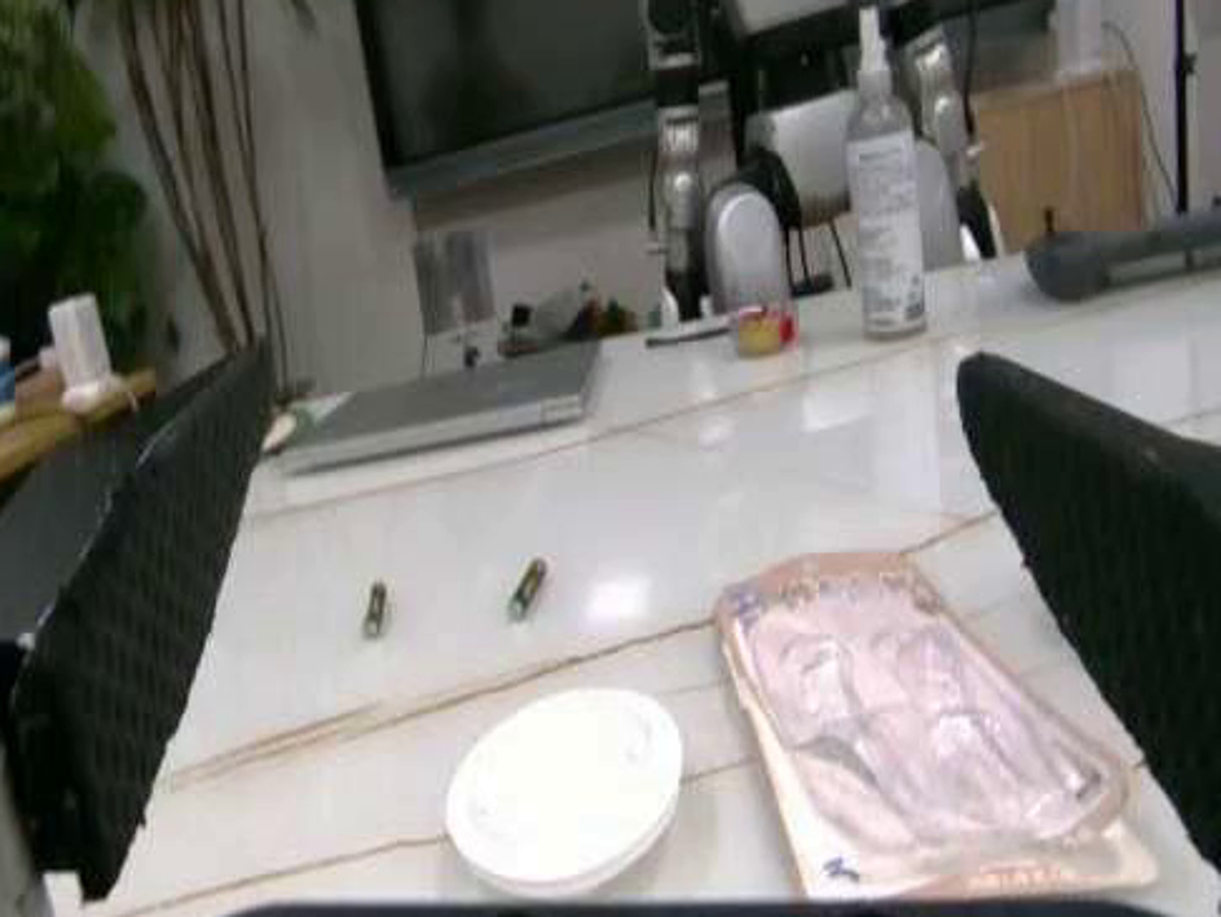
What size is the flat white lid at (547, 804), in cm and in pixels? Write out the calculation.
True span ≈ 9.6 cm
Edges: (464, 858), (674, 724)
Span in the image = √((674 - 464)² + (858 - 724)²) = 249 px
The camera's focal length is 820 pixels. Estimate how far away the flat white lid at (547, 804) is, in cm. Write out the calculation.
Distance = focal length · true span / span in the image = 820 · 9.6 / 249 = 31.6 cm
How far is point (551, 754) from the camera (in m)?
0.353
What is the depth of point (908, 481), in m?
0.502
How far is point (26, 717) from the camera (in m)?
0.069
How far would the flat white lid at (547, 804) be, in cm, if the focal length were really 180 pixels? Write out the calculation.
Distance = focal length · true span / span in the image = 180 · 9.6 / 249 = 6.9 cm
